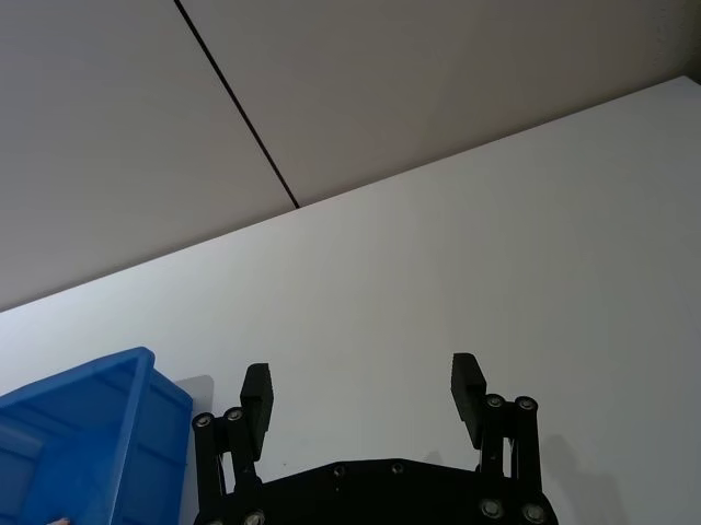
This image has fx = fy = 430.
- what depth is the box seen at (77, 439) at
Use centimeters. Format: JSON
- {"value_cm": 39.3}
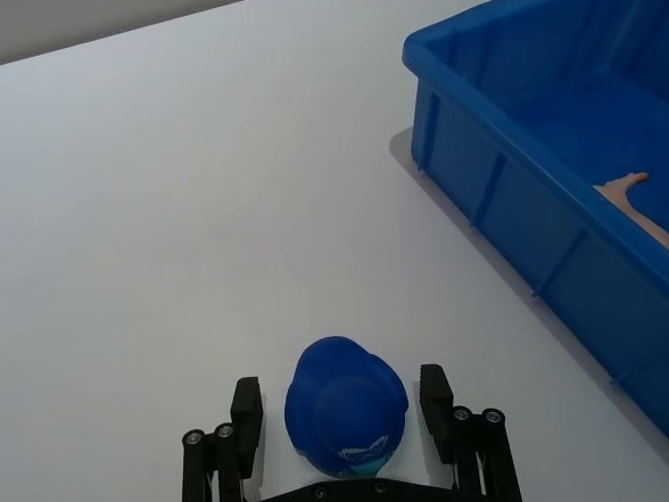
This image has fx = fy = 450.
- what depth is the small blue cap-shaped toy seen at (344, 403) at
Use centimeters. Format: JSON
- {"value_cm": 15.2}
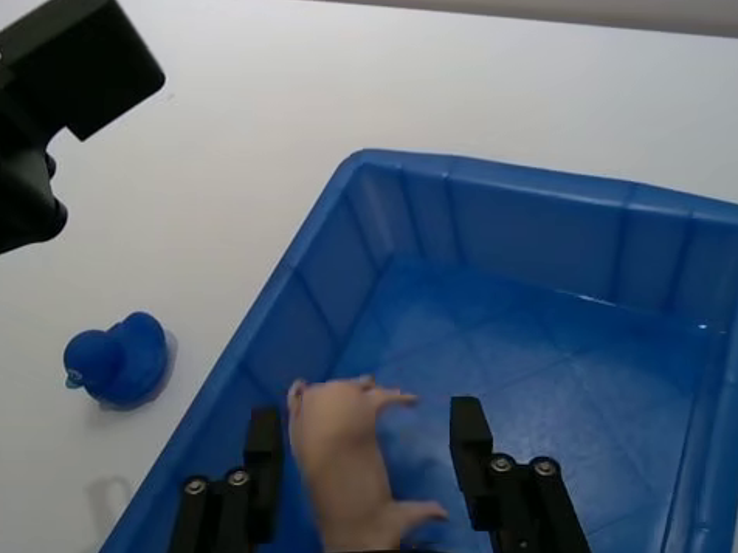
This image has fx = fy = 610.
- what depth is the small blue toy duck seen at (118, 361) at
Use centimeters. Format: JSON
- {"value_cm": 30.6}
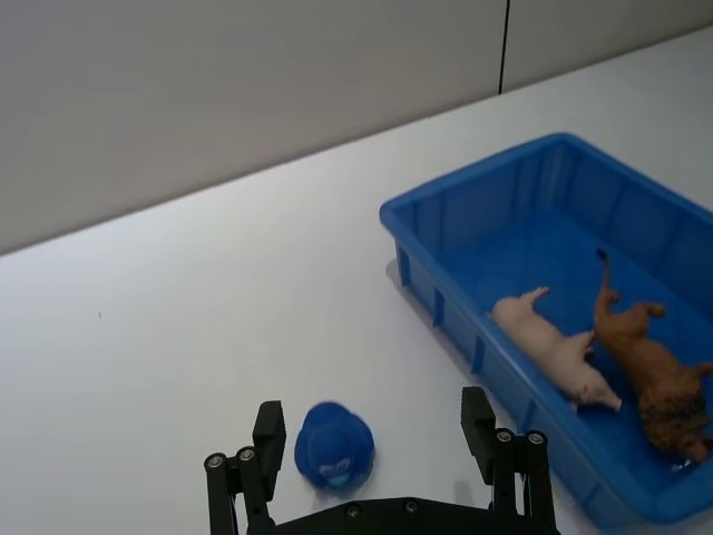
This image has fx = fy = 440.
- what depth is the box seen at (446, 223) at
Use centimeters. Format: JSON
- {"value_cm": 35.4}
